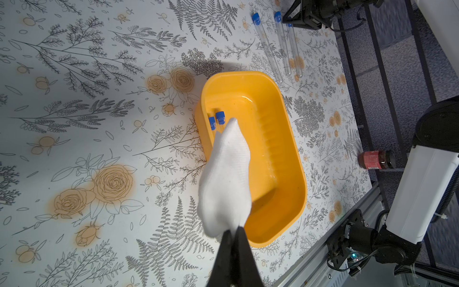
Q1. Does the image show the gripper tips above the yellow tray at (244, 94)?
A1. No

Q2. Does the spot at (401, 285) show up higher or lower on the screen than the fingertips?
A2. Lower

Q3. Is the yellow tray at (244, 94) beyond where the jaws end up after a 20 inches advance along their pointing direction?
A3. No

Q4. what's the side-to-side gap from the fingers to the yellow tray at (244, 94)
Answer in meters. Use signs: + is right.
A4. +0.026

